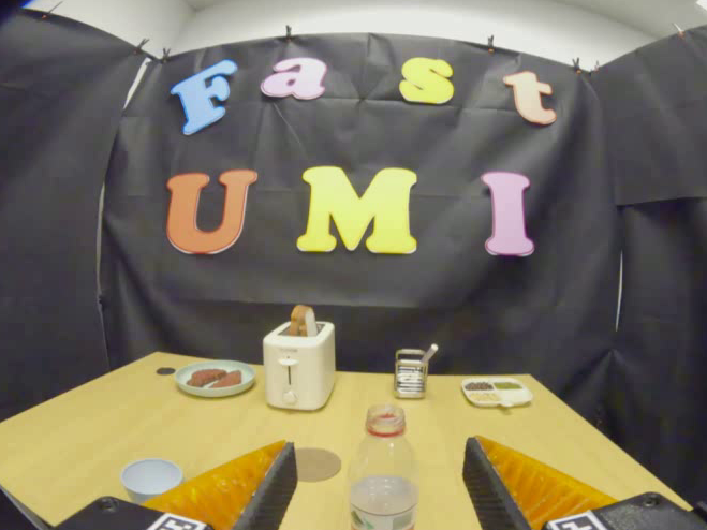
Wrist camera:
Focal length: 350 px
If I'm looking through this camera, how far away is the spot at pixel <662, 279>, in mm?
729
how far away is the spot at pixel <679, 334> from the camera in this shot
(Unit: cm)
63.2
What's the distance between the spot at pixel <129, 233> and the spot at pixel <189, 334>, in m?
0.491
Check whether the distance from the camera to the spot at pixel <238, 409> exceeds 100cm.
No
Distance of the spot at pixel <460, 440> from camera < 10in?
No
